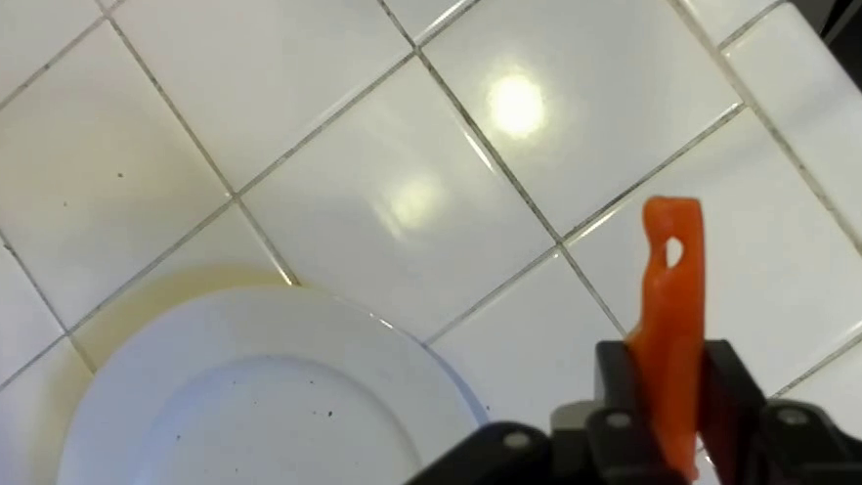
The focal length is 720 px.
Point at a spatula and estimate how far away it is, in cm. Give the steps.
Pixel: (675, 287)
Edges: (628, 337), (704, 340)
Size in pixels = sqrt((704 - 628)^2 + (340 - 337)^2) = 76 px
True size ≈ 1.7 cm
Depth = focal length * true size / size in pixels = 720 * 1.7 / 76 = 16.1 cm
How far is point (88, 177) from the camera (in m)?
0.35
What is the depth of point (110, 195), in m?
0.35
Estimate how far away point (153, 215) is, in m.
0.35
